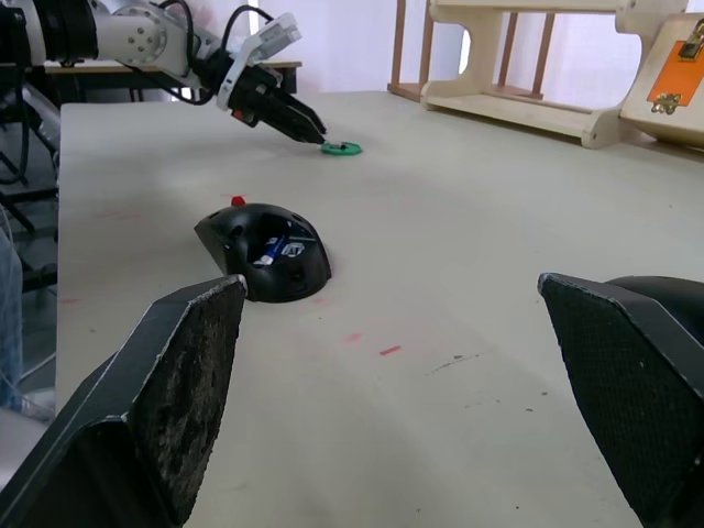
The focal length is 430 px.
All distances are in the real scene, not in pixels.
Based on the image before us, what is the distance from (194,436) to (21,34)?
1.385ft

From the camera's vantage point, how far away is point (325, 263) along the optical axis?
0.848 feet

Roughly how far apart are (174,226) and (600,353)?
296 millimetres

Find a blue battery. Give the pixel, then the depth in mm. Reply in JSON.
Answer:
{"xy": [276, 246], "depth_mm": 247}

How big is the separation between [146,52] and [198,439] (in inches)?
17.49

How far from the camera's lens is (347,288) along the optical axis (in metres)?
0.26

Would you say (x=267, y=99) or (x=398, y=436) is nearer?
(x=398, y=436)

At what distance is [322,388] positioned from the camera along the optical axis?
0.18 metres

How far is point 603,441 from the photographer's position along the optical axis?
0.08 metres

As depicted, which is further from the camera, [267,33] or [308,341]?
[267,33]

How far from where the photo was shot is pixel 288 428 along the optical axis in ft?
0.53

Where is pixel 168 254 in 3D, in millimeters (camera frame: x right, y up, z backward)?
(-117, 2, -277)

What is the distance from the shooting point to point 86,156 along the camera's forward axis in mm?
443

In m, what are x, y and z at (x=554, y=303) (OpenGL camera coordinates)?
(0.046, -0.010, -0.097)

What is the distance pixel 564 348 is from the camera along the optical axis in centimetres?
9.4

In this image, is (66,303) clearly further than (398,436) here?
Yes

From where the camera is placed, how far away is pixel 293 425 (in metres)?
0.16

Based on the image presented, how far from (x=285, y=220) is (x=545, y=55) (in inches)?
33.89
